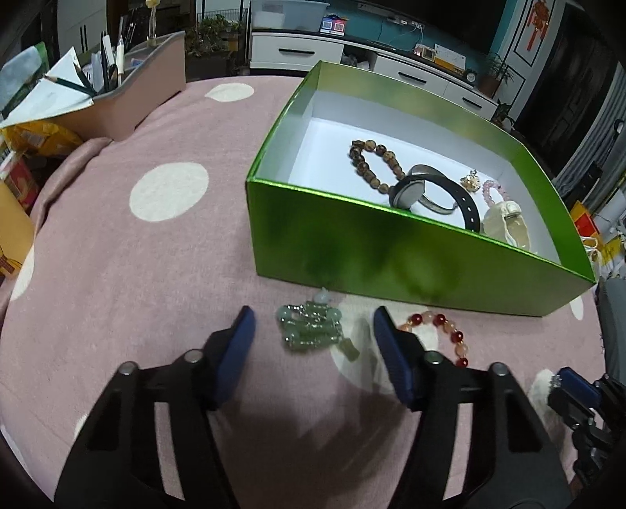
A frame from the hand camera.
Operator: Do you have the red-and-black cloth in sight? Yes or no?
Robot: No.
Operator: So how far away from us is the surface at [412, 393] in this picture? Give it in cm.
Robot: 6.3
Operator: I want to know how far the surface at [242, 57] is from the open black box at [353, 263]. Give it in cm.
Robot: Not in this picture.
